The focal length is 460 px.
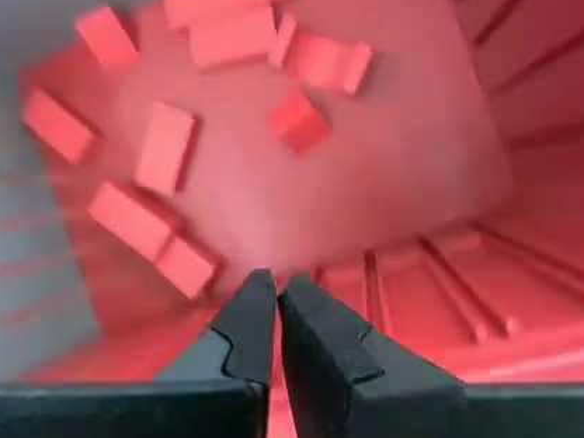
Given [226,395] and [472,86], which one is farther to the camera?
[472,86]

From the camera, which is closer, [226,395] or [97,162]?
[226,395]

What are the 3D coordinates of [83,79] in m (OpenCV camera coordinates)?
(-0.138, -0.092, 0.285)

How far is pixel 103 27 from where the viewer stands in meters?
0.27

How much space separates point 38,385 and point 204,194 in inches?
9.87

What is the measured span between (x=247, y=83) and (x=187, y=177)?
0.07 metres

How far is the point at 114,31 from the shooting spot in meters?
0.27

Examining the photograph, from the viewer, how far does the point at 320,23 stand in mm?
264

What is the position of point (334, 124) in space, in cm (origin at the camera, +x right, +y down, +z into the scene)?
(2.4, -5.5, 26.9)

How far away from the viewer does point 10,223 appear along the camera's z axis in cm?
24.5

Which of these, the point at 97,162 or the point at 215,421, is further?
the point at 97,162

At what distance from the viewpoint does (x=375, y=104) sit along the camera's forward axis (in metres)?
0.27

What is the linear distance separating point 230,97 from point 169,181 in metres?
0.06

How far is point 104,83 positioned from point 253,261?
151mm

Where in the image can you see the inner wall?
[412, 292]

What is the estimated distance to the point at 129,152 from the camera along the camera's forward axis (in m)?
0.28

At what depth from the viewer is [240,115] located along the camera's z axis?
274mm

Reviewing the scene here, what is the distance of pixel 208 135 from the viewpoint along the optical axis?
0.28 m

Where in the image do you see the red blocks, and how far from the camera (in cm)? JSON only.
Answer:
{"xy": [162, 146], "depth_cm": 27.1}
